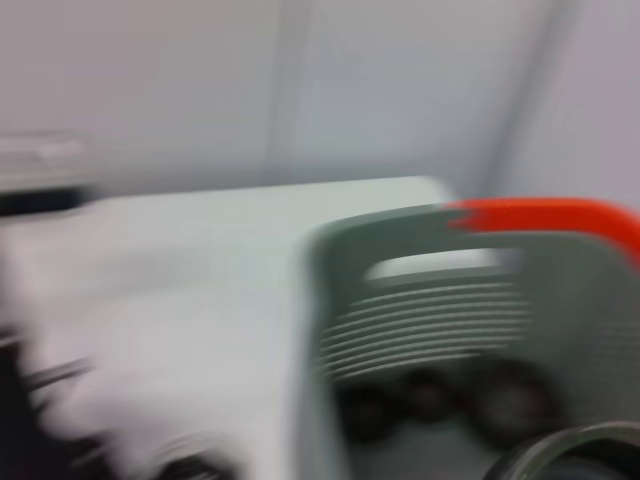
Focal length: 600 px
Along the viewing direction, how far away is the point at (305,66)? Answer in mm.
~688 mm
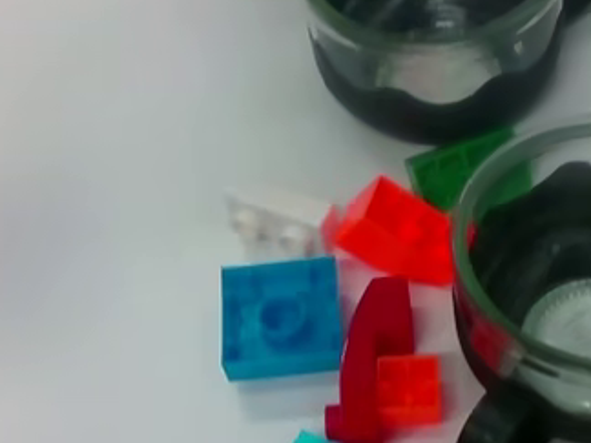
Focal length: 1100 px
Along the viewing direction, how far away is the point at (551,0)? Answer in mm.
~300 mm
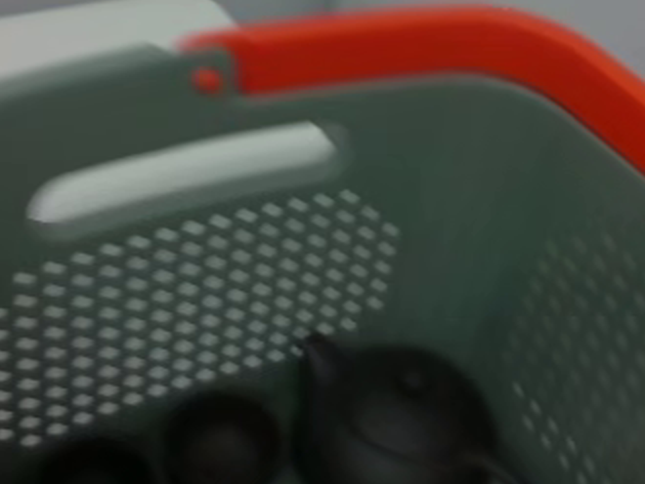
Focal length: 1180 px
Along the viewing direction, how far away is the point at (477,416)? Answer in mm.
~448 mm
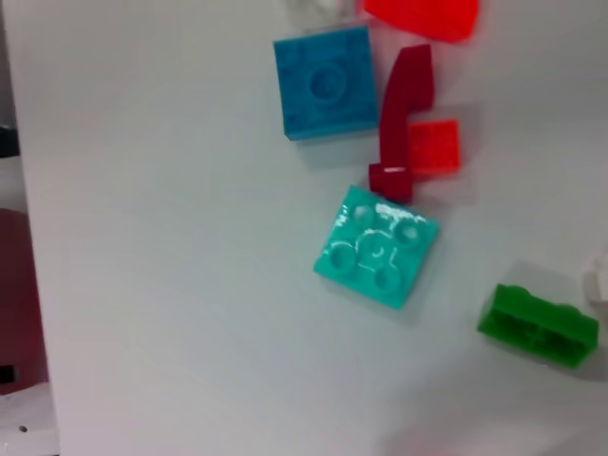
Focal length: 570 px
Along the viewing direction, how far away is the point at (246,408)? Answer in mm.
~199 mm
